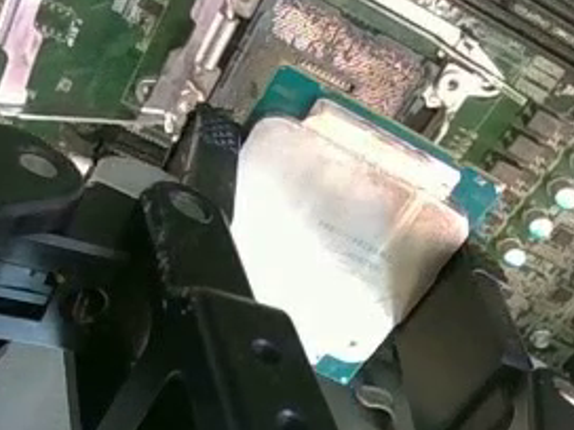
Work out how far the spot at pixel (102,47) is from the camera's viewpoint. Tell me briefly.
10.6 in.
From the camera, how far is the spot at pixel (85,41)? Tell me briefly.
Around 10.5 in.
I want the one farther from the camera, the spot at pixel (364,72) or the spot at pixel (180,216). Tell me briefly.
Looks like the spot at pixel (364,72).
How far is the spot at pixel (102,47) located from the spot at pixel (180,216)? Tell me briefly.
Just about 6.9 in.
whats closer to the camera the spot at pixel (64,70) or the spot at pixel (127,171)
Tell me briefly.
The spot at pixel (127,171).
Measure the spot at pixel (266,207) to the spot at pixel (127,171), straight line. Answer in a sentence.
That's roughly 1.1 in.
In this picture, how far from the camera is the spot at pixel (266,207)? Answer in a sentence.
The depth is 5.6 in.
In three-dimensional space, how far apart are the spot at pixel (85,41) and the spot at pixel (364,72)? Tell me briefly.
About 3.5 in apart.
